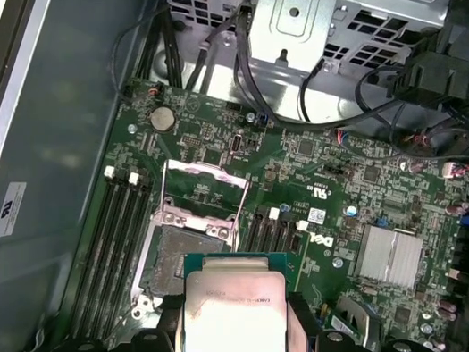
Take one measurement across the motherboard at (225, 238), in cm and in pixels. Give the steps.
Actual span ≈ 30.3 cm
Edges: (90, 205), (446, 294)
Span in pixels = sqrt((446 - 90)^2 + (294 - 205)^2) = 367 px
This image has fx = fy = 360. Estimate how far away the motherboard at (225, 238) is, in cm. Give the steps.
Distance = focal length * actual span / span in pixels = 360 * 30.3 / 367 = 29.7 cm
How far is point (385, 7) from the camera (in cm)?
22.6
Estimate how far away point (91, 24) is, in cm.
21.4
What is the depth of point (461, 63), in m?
0.226
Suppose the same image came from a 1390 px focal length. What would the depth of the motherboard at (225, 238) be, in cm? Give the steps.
Distance = focal length * actual span / span in pixels = 1390 * 30.3 / 367 = 114.8 cm
